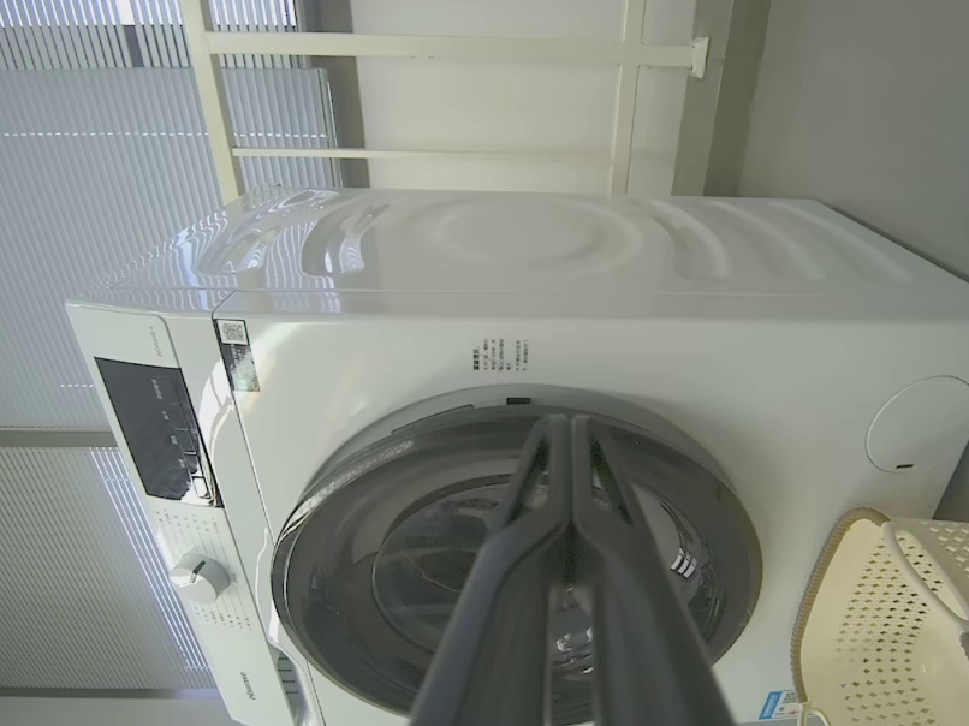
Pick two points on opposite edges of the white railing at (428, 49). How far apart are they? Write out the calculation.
Real size ≈ 92.7 cm
Endpoints: (190, 52), (707, 46)
Size in pixels = √((707 - 190)² + (52 - 46)²) = 517 px
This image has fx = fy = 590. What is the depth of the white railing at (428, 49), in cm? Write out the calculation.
Depth = focal length × real size / size in pixels = 590 × 92.7 / 517 = 105.8 cm
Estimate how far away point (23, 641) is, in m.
1.896
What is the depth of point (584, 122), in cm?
116.4
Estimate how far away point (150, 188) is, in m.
1.284
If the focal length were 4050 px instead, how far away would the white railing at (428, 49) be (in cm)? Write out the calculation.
Depth = focal length × real size / size in pixels = 4050 × 92.7 / 517 = 726.2 cm
